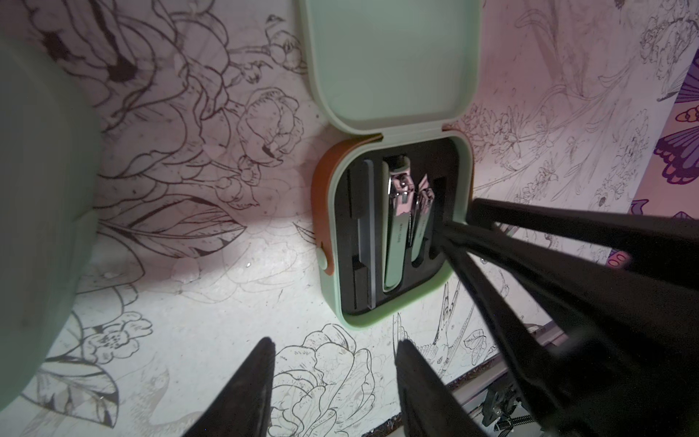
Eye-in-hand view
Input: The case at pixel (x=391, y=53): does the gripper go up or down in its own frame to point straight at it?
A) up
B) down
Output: A
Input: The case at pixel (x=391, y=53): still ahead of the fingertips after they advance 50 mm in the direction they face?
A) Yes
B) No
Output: A
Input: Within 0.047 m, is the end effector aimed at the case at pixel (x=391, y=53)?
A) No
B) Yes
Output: A
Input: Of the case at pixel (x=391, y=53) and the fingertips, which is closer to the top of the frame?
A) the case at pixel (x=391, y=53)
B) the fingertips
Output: A
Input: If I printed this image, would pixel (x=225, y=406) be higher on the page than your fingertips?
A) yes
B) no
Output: B
